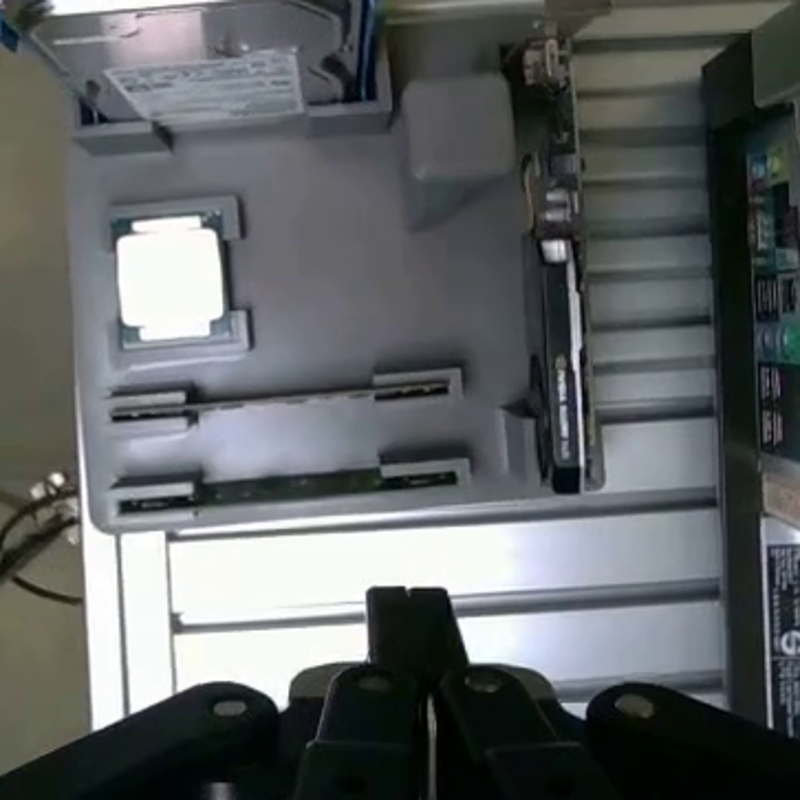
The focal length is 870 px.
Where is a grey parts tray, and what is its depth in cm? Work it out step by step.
Location: (382, 322)
Edge pixels: (288, 135), (317, 513)
Size in the image = sqrt((317 - 288)^2 + (513 - 135)^2) = 379 px
True size: about 15.9 cm
Distance from the camera = focal length * true size / size in the image = 870 * 15.9 / 379 = 36.5 cm
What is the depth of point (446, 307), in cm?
37.0
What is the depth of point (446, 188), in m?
0.256
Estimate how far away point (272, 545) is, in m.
0.374
